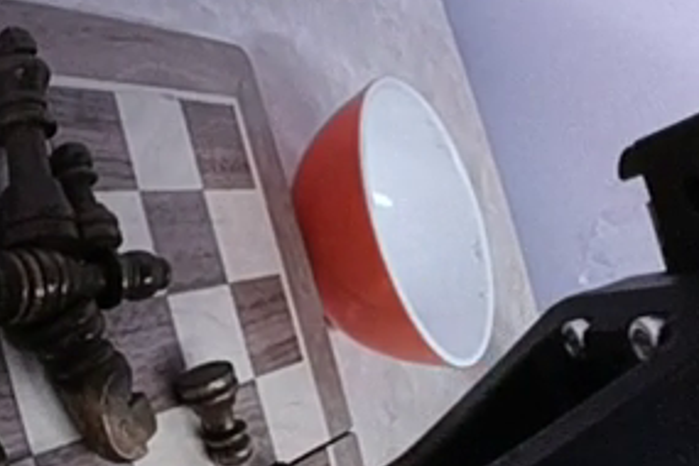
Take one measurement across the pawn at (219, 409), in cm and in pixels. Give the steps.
Physical span ≈ 2.9 cm
Opposite edges: (197, 365), (245, 461)
Apparent span = sqrt((245 - 197)^2 + (461 - 365)^2) = 107 px
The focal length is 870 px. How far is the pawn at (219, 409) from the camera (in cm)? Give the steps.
Depth = focal length * physical span / apparent span = 870 * 2.9 / 107 = 23.6 cm
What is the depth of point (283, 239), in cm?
29.5
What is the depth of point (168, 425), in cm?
22.4
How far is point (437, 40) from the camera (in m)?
0.586
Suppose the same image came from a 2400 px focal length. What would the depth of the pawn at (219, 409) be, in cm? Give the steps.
Depth = focal length * physical span / apparent span = 2400 * 2.9 / 107 = 65.0 cm
